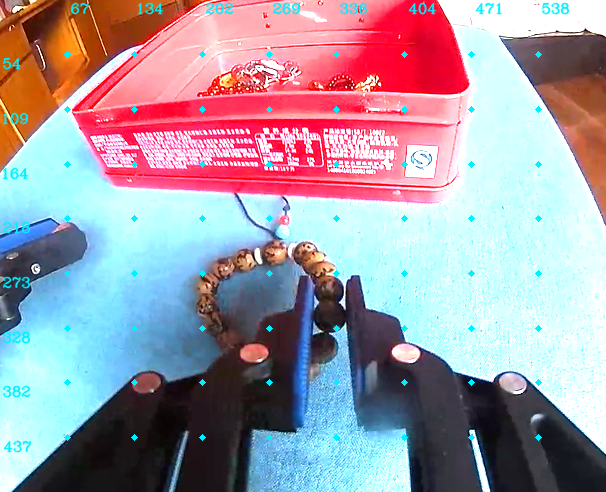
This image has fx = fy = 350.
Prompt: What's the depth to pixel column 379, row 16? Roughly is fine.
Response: Looking through the camera, pixel column 379, row 16 is about 29 cm away.

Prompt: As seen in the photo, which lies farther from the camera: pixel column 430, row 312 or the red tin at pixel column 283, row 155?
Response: Ranking pixel column 430, row 312 and the red tin at pixel column 283, row 155 by depth, the farther comes out as the red tin at pixel column 283, row 155.

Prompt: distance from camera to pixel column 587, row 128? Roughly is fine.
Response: In this image, the depth of pixel column 587, row 128 is roughly 92 cm.

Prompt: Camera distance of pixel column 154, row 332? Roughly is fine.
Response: Seen from the camera, pixel column 154, row 332 lies at a depth of 16 cm.

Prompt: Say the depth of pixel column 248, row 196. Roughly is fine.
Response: From the viewpoint of this photo, pixel column 248, row 196 is 21 cm away.

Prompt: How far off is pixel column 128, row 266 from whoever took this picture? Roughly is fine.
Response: The scene depth at pixel column 128, row 266 is 19 cm.

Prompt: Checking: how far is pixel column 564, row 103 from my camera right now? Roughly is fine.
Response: Looking through the camera, pixel column 564, row 103 is about 101 cm away.

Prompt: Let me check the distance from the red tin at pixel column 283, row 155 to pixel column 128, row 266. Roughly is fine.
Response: Measured point to point, the red tin at pixel column 283, row 155 and pixel column 128, row 266 are 11 cm apart.

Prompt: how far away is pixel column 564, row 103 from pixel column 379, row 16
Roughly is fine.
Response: The distance from pixel column 379, row 16 to pixel column 564, row 103 is 125 cm.

